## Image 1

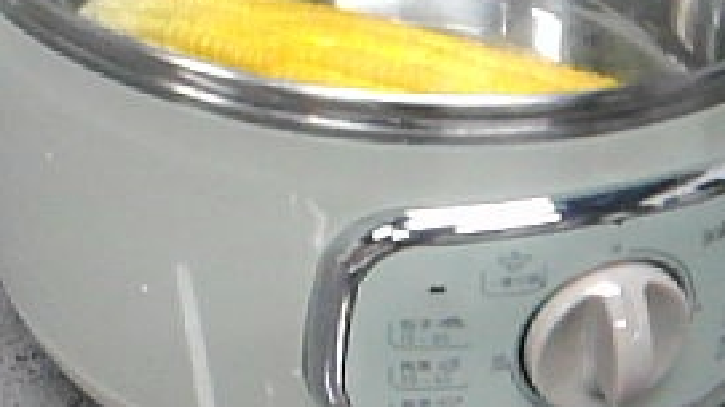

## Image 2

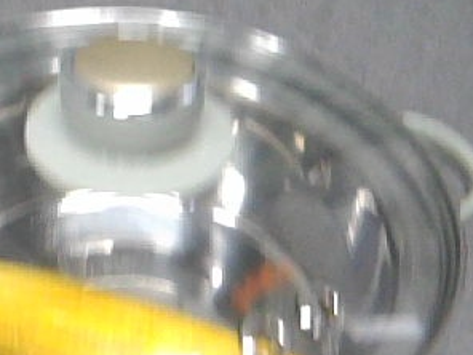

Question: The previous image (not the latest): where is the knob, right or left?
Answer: right

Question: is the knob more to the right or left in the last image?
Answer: left

